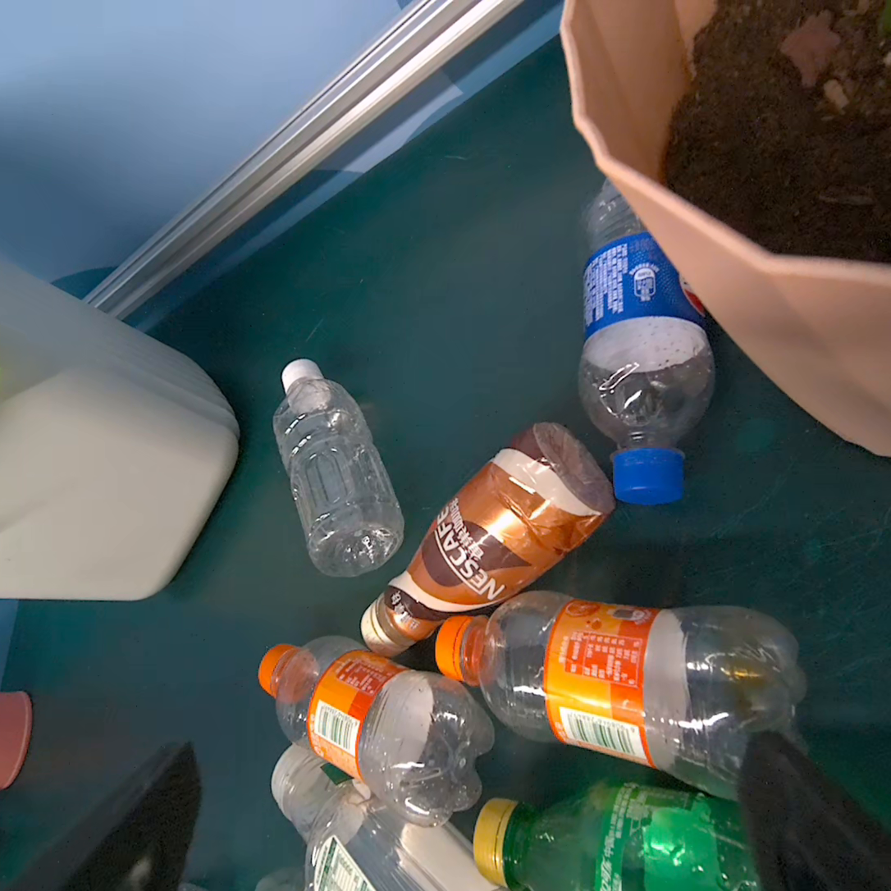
<question>hey, in this photo is the white cap at (x=300, y=371) on the left or right side of the brown bottle at (x=536, y=500)? Format: JSON</question>
<answer>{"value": "left"}</answer>
<question>Going by the photo, to move the green bottle at (x=634, y=859) to where the white cap at (x=300, y=371) is, would you go right or left? Format: JSON</question>
<answer>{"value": "left"}</answer>
<question>Looking at the green bottle at (x=634, y=859), would the white cap at (x=300, y=371) have to come closer to the camera or go farther from it to end up there? Format: JSON</question>
<answer>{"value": "closer"}</answer>
<question>If the robot picked up the white cap at (x=300, y=371) and carried it to the brown bottle at (x=536, y=500), would that object end up farther from the camera or closer to it than where it started? Format: JSON</question>
<answer>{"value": "closer"}</answer>
